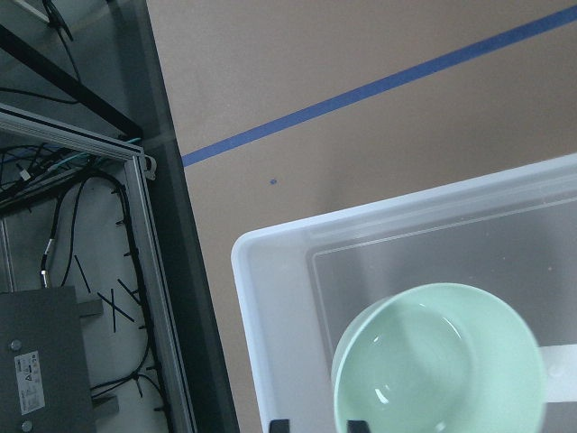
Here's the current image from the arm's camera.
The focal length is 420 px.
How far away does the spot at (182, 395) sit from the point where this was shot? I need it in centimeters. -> 120.1 cm
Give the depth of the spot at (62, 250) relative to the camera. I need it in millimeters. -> 1368 mm
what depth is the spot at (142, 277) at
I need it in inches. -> 49.3 in
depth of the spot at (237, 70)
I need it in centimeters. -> 35.9 cm
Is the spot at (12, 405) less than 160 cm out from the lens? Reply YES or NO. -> YES
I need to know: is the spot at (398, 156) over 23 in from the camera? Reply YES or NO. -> NO
